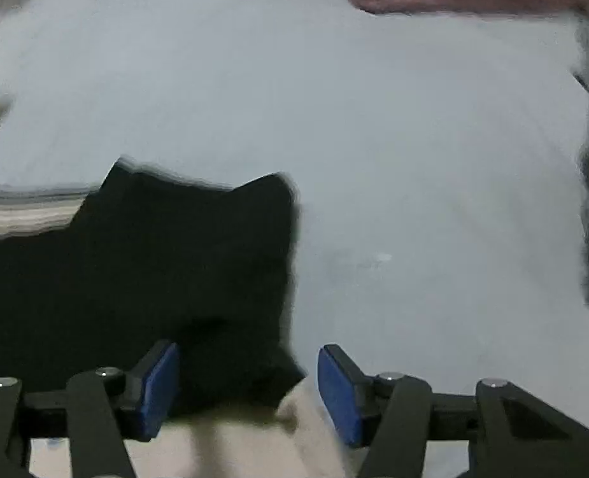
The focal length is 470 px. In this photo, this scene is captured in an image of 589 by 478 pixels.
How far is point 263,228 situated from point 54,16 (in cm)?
98.1

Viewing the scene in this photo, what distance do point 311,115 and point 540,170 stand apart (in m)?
0.190

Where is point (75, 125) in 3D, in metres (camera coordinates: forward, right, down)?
(0.409, -0.207, -0.109)

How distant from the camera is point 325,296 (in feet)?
0.759

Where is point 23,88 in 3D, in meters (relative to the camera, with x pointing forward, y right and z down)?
(0.517, -0.344, -0.196)

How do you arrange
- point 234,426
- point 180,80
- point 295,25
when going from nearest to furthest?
point 234,426 → point 180,80 → point 295,25

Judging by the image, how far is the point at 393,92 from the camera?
420mm

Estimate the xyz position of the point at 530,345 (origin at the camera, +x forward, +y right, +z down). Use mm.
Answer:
(201, 113, 50)

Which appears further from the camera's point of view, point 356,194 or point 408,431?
point 356,194

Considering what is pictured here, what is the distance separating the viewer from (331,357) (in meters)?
0.125

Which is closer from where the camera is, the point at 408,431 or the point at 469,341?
the point at 408,431

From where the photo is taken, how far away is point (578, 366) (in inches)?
7.43

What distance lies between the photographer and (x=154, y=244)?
0.258 meters

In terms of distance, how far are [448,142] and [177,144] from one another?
210mm

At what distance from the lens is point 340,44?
543mm

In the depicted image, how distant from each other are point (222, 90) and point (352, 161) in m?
0.183

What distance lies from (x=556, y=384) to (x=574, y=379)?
0.011 metres

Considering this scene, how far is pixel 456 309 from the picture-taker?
0.221 m

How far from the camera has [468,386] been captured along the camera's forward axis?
0.187 m

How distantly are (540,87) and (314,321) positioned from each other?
37.8cm

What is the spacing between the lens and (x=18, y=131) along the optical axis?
0.415m

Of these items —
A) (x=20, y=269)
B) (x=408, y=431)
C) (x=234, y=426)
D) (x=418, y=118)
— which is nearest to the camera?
(x=408, y=431)

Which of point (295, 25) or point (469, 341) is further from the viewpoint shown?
point (295, 25)
